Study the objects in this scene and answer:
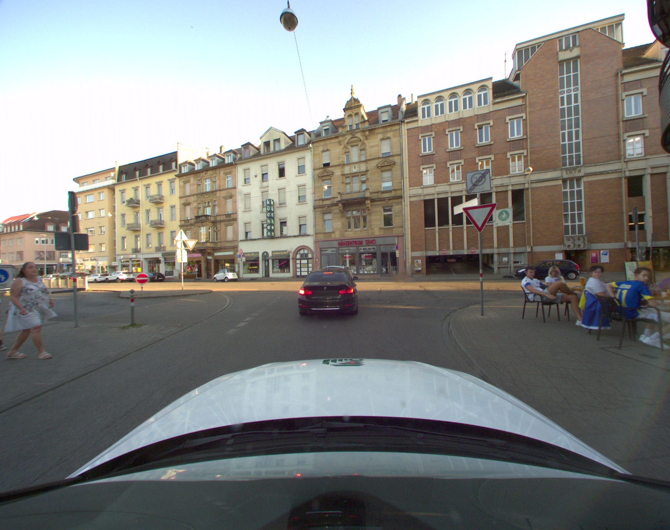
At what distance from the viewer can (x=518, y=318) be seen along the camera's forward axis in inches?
240

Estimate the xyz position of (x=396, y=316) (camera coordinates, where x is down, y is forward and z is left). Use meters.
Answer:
(1.48, 7.06, -1.59)

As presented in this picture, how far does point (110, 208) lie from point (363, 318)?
5874 cm

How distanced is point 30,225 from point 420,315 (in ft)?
298

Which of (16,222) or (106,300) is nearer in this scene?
(106,300)

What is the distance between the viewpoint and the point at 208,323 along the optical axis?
283 inches

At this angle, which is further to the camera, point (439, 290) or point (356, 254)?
point (356, 254)

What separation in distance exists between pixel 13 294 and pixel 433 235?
26.8 m

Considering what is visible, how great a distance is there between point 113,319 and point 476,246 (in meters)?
26.8

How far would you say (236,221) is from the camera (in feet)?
114

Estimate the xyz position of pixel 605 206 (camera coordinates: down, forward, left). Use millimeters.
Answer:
(-4730, 21153, -22422)

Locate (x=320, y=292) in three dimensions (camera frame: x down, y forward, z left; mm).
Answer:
(777, 6841, 524)

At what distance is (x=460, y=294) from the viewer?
37.1ft

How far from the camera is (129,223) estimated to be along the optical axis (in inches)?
1697

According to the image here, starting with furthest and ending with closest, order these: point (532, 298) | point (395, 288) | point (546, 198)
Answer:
point (546, 198) > point (395, 288) > point (532, 298)

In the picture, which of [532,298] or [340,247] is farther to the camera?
[340,247]

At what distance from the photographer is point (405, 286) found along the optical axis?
1488cm

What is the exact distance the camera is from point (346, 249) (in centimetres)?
2938

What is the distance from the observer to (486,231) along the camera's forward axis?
24.4m

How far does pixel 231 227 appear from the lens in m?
35.4

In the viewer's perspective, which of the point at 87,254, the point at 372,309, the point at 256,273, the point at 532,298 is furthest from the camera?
the point at 87,254

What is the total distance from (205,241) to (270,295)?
27.8 metres

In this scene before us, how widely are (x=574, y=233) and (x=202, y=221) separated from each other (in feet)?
139
